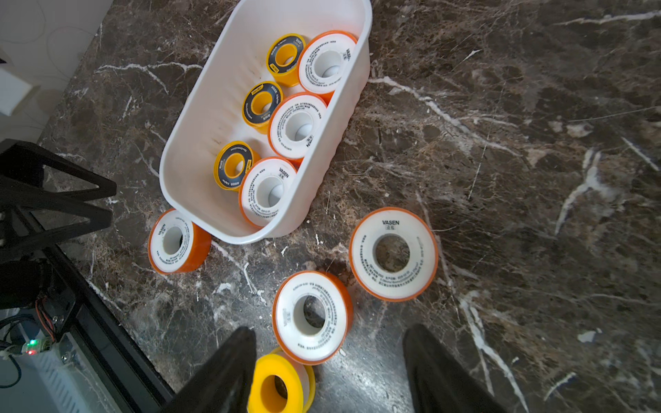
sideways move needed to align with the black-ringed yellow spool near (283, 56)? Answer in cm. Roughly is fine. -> Left: 6 cm
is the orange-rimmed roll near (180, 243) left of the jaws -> Yes
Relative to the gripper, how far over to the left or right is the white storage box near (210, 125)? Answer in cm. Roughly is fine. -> Left: 14 cm
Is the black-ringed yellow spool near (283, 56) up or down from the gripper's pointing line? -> Up
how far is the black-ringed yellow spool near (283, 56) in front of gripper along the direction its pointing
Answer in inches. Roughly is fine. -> 10 in
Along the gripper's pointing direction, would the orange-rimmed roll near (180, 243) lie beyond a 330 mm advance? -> No
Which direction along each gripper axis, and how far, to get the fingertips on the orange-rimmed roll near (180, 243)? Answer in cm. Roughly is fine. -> Left: 19 cm, down: 8 cm and forward: 17 cm
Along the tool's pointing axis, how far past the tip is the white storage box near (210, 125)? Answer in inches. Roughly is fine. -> 9 in
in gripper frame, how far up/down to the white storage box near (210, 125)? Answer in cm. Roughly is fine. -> Up: 4 cm
